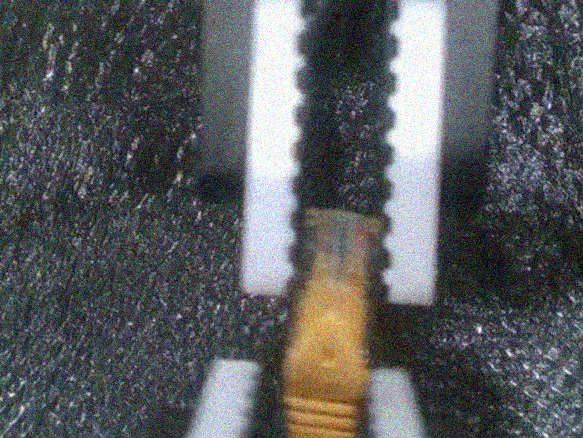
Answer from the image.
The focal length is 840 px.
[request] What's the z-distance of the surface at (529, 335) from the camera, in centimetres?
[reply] 37.0cm
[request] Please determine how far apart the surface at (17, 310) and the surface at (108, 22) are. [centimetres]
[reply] 14.9cm
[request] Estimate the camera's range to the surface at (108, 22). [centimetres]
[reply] 42.4cm
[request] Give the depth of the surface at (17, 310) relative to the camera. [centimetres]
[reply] 41.5cm
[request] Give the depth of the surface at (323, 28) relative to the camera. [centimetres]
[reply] 40.6cm
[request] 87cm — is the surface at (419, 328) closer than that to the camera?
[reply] yes
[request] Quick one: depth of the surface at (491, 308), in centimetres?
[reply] 37.5cm
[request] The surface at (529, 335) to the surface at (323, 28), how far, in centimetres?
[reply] 17.3cm
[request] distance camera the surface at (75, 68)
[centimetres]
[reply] 42.4cm
